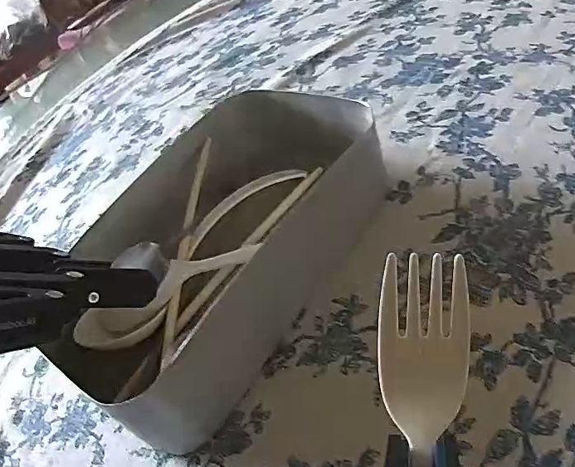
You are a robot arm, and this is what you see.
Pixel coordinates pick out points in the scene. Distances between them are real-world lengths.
Q1. Find the distance between pixel column 392, row 140 and pixel column 544, row 293.
A1. 6.4 in.

Q2. Find the distance between pixel column 165, row 144 and pixel column 275, row 385.
A2. 10.9 in.

Q3. Find the distance between pixel column 316, row 453 and pixel column 325, row 194.
A3. 4.8 in.

Q4. i need the depth for pixel column 316, row 453
A4. 8.1 in.

